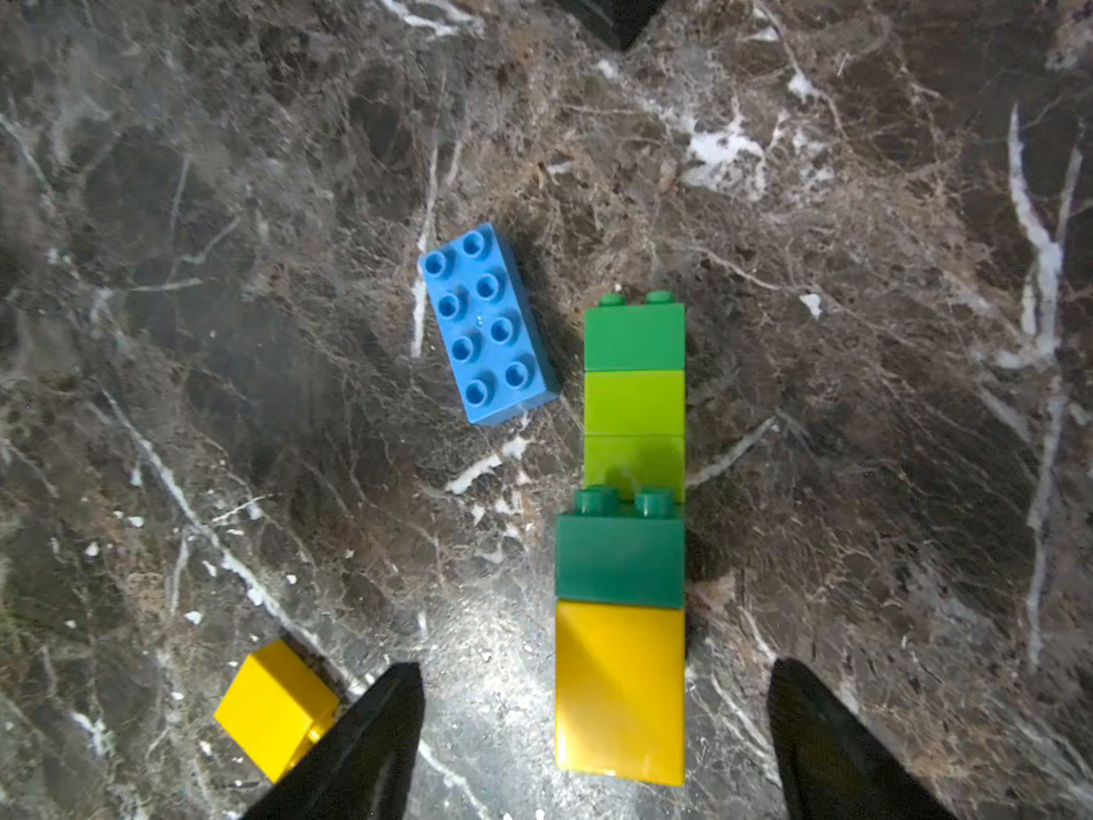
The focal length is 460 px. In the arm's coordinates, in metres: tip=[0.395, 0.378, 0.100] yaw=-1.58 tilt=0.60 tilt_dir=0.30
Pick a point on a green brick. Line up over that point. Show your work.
Green brick: pixel (618, 548)
Going straight down, the gripper lands at: (604, 651)
Gap right in the image ≈ 0.004 m
Gap up in the image ≈ 0.023 m
Image right, in the arm's axes = (cos(yaw), sin(yaw)) = (cos(-1.58), sin(-1.58)) = (-0.009, -1.000)
Image up, in the arm's axes = (-sin(yaw), cos(yaw)) = (1.000, -0.009)
Move = gap right × image right + gap up × image up = 0.004 × (-0.009, -1.000) + 0.023 × (1.000, -0.009) = (0.023, -0.004) m
Target = tip + move = (0.395, 0.378) + (0.023, -0.004) = (0.418, 0.374) m
Distance to move = √(0.023² + (-0.004)²) = 0.023 m
Already lined up (within 0.02 m)? 0.023 ≥ 0.02, so no
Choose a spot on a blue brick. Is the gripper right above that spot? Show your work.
Blue brick: pixel (477, 292)
Going straight down, the gripper lands at: (604, 651)
Gap right in the image ≈ -0.053 m
Gap up in the image ≈ 0.101 m
Image right, in the arm's axes = (cos(yaw), sin(yaw)) = (cos(-1.58), sin(-1.58)) = (-0.009, -1.000)
Image up, in the arm's axes = (-sin(yaw), cos(yaw)) = (1.000, -0.009)
Move = gap right × image right + gap up × image up = -0.053 × (-0.009, -1.000) + 0.101 × (1.000, -0.009) = (0.101, 0.052) m
Target = tip + move = (0.395, 0.378) + (0.101, 0.052) = (0.496, 0.430) m
Distance to move = √(0.101² + 0.052²) = 0.114 m
Lined up (within 0.02 m)? 0.114 ≥ 0.02, so no
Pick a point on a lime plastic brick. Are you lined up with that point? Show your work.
Lime plastic brick: pixel (632, 400)
Going straight down, the gripper lands at: (604, 651)
Gap right in the image ≈ 0.004 m
Gap up in the image ≈ 0.061 m
Image right, in the arm's axes = (cos(yaw), sin(yaw)) = (cos(-1.58), sin(-1.58)) = (-0.009, -1.000)
Image up, in the arm's axes = (-sin(yaw), cos(yaw)) = (1.000, -0.009)
Move = gap right × image right + gap up × image up = 0.004 × (-0.009, -1.000) + 0.061 × (1.000, -0.009) = (0.061, -0.005) m
Target = tip + move = (0.395, 0.378) + (0.061, -0.005) = (0.456, 0.373) m
Distance to move = √(0.061² + (-0.005)²) = 0.061 m
Lined up (within 0.02 m)? 0.061 ≥ 0.02, so no
